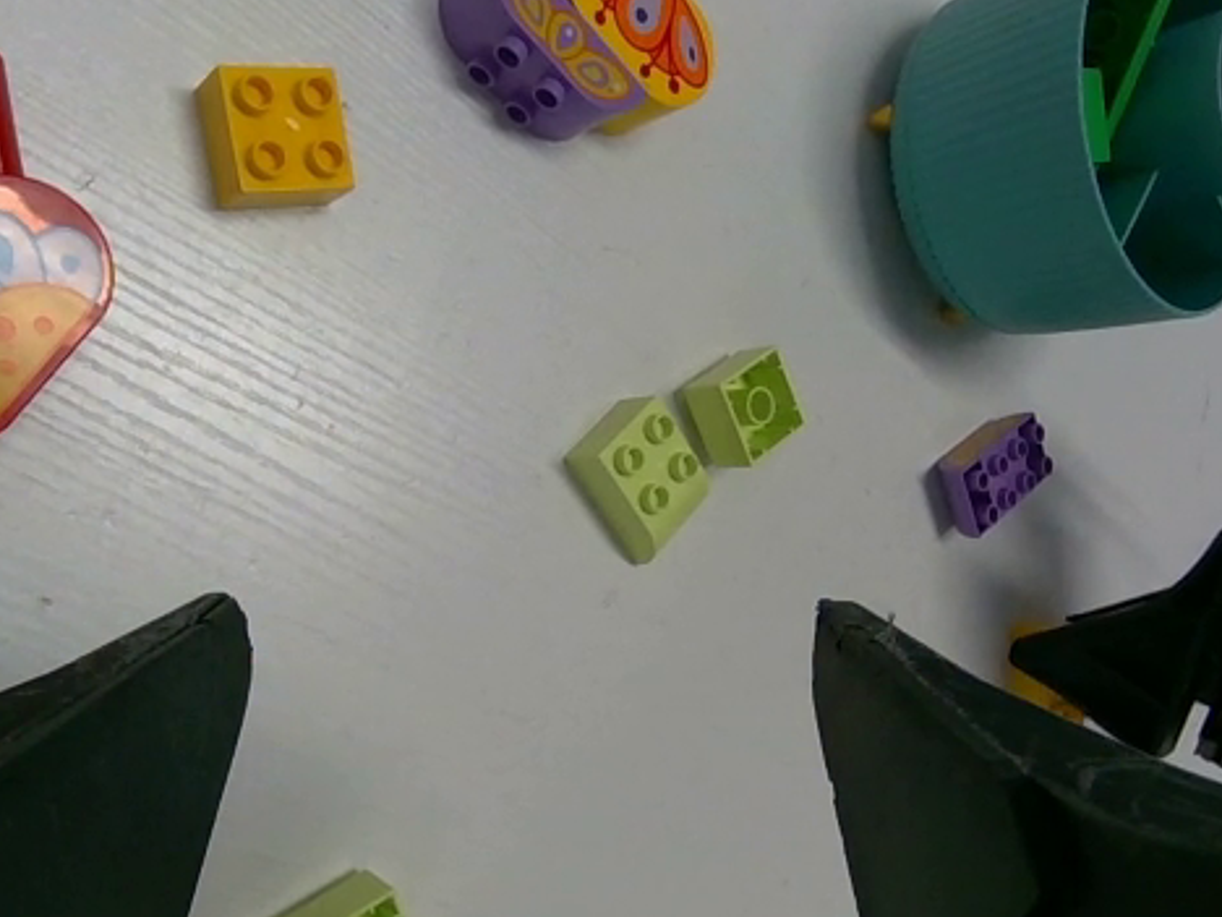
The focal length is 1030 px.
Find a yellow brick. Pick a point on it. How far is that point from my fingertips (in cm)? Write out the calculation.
Where the fingertips would meet: pixel (525, 621), depth ~ 14.9 cm
Yellow brick: pixel (278, 144), depth ~ 25.6 cm
Forward = object depth - fingertip depth = 25.6 - 14.9 = 10.7 cm
Right of the fingertips ~ -6.6 cm
Down from the fingertips ~ -10.7 cm
Distance = sqrt(forward**2 + right**2 + down**2) = sqrt(10.7**2 + (-6.6)**2 + (-10.7)**2) = 16.5 cm
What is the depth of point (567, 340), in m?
0.33
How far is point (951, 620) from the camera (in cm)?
45.6
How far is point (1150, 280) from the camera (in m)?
0.42
